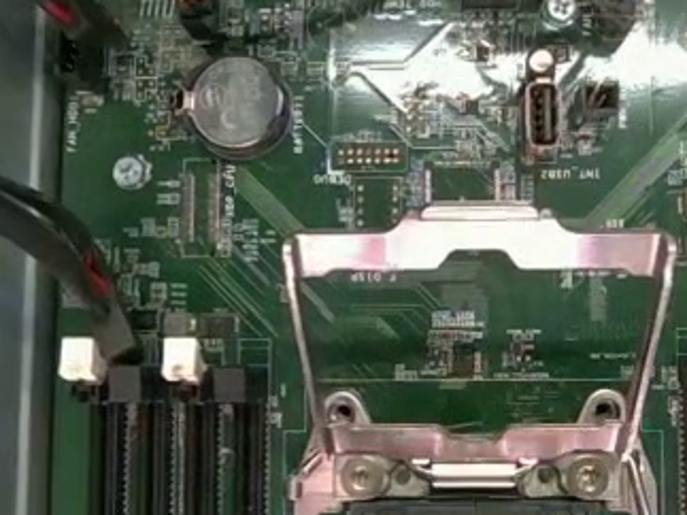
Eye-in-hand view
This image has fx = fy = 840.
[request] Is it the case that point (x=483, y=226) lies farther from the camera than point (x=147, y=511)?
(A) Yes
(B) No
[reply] B
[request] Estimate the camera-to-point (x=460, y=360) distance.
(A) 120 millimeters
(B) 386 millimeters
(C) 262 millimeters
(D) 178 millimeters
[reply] D
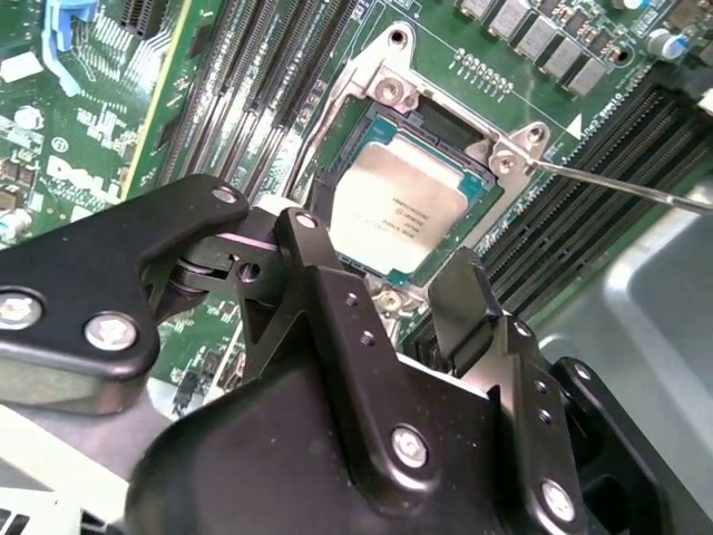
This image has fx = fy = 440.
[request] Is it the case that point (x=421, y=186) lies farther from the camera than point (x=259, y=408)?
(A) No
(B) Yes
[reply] B
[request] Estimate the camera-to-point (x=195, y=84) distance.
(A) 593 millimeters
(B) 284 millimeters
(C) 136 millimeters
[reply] C
